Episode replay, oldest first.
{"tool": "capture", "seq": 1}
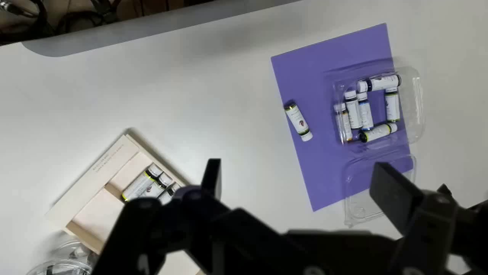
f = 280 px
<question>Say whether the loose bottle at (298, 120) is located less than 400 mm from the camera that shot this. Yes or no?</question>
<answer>no</answer>
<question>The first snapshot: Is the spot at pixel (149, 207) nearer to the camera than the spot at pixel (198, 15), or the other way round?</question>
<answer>the spot at pixel (149, 207)</answer>
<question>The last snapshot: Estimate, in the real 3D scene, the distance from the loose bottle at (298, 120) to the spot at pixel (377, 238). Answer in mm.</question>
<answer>446 mm</answer>
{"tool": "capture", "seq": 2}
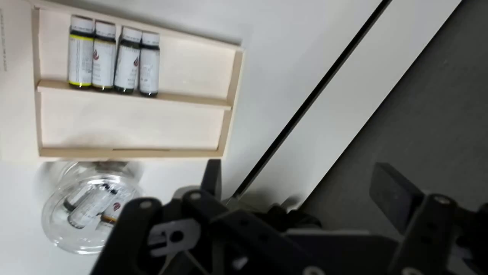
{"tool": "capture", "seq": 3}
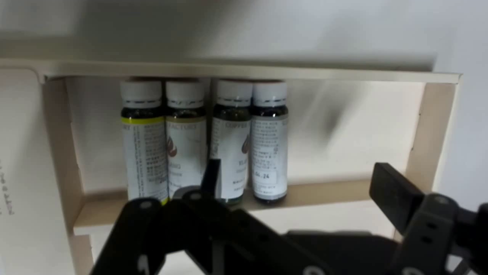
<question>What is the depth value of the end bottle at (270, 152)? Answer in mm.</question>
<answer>172 mm</answer>
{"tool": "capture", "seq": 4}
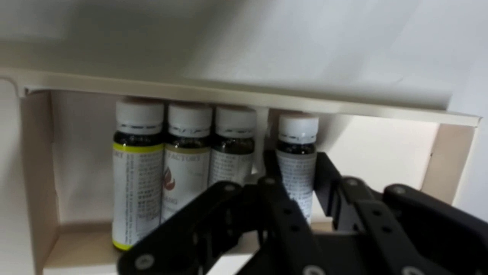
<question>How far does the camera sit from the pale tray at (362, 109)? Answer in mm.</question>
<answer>153 mm</answer>
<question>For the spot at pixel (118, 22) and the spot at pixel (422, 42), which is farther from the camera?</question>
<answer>the spot at pixel (422, 42)</answer>
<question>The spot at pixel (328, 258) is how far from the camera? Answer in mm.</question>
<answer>85 mm</answer>
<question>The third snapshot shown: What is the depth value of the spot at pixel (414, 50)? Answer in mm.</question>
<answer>200 mm</answer>
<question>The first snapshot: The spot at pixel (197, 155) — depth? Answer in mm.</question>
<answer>514 mm</answer>
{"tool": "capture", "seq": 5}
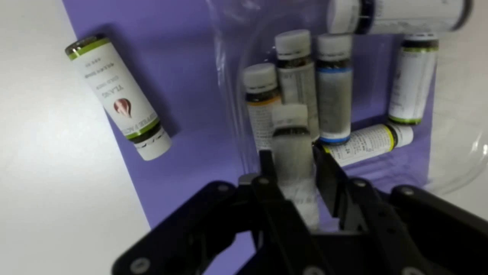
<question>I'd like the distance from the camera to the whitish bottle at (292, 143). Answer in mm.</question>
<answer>160 mm</answer>
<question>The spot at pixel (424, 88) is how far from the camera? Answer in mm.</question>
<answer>209 mm</answer>
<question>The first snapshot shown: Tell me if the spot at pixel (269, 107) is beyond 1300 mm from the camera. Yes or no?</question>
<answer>no</answer>
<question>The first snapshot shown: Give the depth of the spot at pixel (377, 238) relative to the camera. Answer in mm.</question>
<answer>95 mm</answer>
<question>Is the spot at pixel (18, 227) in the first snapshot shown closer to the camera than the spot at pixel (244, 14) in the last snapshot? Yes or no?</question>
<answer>no</answer>
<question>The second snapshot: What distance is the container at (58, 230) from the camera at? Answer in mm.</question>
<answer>354 mm</answer>
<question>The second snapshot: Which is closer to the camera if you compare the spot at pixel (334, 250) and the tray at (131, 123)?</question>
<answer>the spot at pixel (334, 250)</answer>
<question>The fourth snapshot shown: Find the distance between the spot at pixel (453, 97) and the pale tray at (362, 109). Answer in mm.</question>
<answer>94 mm</answer>
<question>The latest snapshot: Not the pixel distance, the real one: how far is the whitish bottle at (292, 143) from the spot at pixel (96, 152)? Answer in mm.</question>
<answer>133 mm</answer>
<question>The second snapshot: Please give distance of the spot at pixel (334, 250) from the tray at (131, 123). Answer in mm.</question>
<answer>360 mm</answer>
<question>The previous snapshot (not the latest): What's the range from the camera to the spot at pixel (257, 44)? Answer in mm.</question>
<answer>152 mm</answer>
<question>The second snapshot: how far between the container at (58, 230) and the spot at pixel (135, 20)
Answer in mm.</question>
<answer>282 mm</answer>
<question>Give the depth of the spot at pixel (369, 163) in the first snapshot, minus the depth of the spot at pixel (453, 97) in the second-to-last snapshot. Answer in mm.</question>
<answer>410 mm</answer>
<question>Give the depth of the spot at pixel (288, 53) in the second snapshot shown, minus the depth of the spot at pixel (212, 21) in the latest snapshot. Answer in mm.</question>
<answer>280 mm</answer>
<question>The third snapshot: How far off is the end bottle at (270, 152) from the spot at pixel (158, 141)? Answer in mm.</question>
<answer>66 mm</answer>
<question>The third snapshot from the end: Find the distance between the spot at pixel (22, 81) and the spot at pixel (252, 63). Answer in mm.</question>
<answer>120 mm</answer>
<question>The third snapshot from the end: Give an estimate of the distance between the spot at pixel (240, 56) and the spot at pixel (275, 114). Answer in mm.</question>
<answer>43 mm</answer>
